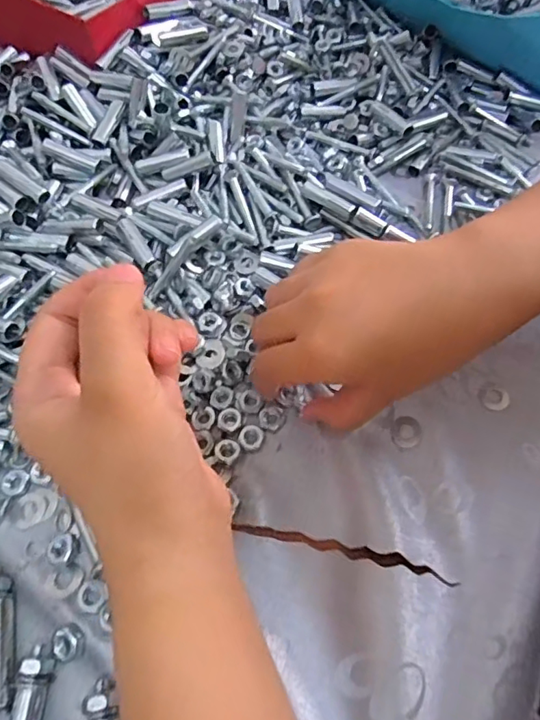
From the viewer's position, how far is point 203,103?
1.295ft

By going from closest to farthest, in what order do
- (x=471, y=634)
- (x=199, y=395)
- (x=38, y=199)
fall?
(x=471, y=634)
(x=199, y=395)
(x=38, y=199)

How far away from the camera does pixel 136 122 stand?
38.9cm

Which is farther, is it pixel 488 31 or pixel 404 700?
pixel 488 31

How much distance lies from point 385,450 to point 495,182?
0.711 feet

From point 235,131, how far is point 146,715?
34.5 centimetres

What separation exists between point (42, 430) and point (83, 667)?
0.386 ft

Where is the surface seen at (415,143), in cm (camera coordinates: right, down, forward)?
(11.0, -16.6, 37.7)

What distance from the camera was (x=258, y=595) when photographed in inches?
10.69

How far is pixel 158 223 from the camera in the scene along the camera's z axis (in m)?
0.351

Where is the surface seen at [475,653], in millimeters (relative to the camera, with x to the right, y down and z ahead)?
(90, 122, 257)

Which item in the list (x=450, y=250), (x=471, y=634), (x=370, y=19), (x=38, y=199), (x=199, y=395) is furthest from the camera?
(x=370, y=19)

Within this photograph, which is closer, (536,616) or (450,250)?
(450,250)

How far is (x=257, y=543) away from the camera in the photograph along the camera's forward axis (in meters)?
0.280

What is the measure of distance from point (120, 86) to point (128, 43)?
0.036m

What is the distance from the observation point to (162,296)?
1.116 feet

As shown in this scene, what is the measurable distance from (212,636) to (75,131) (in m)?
0.344

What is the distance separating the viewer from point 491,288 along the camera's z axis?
0.226 m

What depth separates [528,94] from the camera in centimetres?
40.3

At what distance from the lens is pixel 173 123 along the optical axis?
0.379 m

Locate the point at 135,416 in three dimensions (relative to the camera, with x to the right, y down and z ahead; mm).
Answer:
(-44, 16, 186)

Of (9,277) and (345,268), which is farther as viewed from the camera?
(9,277)

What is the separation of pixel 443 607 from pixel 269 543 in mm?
84
